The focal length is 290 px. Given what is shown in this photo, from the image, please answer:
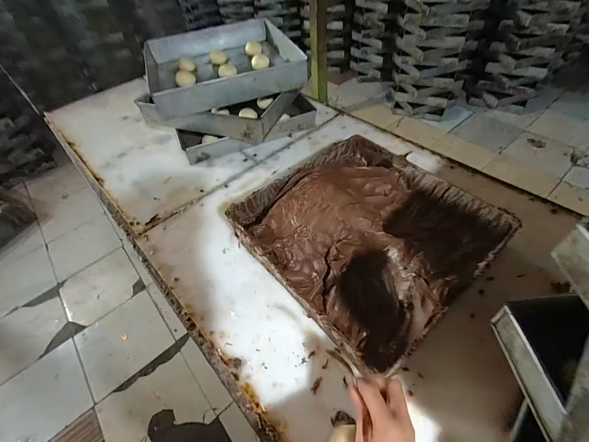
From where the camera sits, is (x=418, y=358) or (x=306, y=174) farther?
(x=306, y=174)

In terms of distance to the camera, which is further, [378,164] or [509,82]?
[509,82]

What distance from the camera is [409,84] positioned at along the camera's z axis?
2.136 m

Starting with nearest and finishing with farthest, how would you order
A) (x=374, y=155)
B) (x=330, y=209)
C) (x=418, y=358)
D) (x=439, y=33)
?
(x=418, y=358)
(x=330, y=209)
(x=374, y=155)
(x=439, y=33)

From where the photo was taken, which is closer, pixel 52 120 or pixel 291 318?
pixel 291 318

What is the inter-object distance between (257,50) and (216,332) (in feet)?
2.818

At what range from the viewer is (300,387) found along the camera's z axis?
17.88 inches

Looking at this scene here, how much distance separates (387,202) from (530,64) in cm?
216.5

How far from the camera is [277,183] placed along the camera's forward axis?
65.2 centimetres

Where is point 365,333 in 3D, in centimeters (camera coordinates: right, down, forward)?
(11.9, 18.7, 48.9)

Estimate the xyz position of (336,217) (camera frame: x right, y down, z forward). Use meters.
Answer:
(0.078, -0.007, 0.547)

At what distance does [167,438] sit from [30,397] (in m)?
0.639

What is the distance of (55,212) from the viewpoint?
2.012 metres

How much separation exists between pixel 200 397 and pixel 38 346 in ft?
2.728

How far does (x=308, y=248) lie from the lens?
1.810ft

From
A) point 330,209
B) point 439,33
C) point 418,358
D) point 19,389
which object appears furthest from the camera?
point 439,33

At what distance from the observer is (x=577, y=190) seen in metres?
1.656

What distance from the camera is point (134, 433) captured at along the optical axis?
3.870ft

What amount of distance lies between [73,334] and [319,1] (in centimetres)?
232.2

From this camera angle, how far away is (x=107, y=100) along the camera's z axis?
1146 mm

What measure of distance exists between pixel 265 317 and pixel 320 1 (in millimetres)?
2024

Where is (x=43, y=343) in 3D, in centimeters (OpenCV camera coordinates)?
(-119.1, 58.1, 138.5)

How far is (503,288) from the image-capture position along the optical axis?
1.784 ft
